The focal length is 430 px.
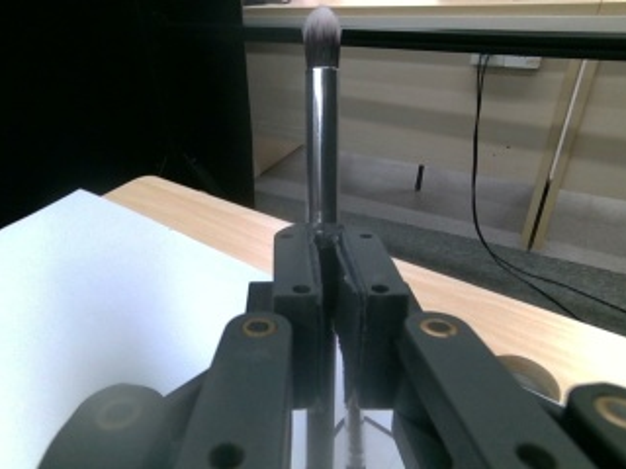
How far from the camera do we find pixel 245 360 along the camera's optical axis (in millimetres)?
62

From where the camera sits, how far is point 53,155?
0.897 m

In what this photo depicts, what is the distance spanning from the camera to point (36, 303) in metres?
0.372

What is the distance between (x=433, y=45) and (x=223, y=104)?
61.5cm

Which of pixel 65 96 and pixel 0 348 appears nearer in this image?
pixel 0 348

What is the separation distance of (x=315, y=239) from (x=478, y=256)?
1457 mm

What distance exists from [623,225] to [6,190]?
1.823 meters

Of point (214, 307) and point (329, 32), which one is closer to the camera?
point (329, 32)

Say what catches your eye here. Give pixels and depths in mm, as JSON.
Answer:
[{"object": "dark bristles", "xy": [321, 30], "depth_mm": 111}]

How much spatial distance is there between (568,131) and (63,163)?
50.20 inches

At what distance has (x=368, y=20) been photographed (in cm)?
97.5

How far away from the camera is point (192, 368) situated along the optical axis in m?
0.306

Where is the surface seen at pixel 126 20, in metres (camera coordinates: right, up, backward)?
(-0.445, 0.511, -0.977)

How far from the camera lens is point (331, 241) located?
0.357 ft

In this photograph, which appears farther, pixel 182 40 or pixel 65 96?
pixel 182 40

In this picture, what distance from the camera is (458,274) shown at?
1.401m

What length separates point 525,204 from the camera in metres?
1.653

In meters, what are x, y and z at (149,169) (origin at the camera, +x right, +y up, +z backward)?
(-0.456, 0.183, -1.155)
